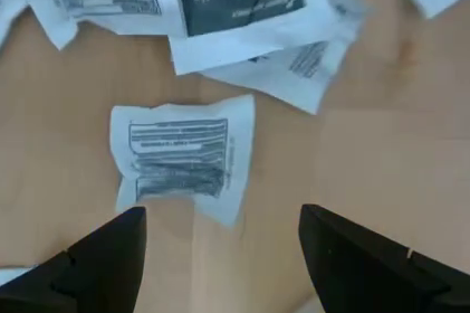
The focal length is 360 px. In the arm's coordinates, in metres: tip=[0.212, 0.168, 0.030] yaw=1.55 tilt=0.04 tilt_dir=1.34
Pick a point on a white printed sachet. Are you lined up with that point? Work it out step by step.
White printed sachet: at (181, 144)
Spot straight below the gripper: (211, 178)
Gap right in the image: about -0.011 m
Gap up in the image: about 0.014 m
Image right, in the arm's axes = (cos(yaw), sin(yaw)) = (cos(1.55), sin(1.55)) = (0.021, 1.000)
Image up, in the arm's axes = (-sin(yaw), cos(yaw)) = (-1.000, 0.021)
Move = gap right * image right + gap up * image up = -0.011 * (0.021, 1.000) + 0.014 * (-1.000, 0.021) = (-0.014, -0.011) m
New position = tip + move = (0.212, 0.168) + (-0.014, -0.011) = (0.198, 0.157) m
Distance to move = sqrt((-0.014)^2 + (-0.011)^2) = 0.018 m
Lined up (within 0.02 m)? 0.018 < 0.02, so yes
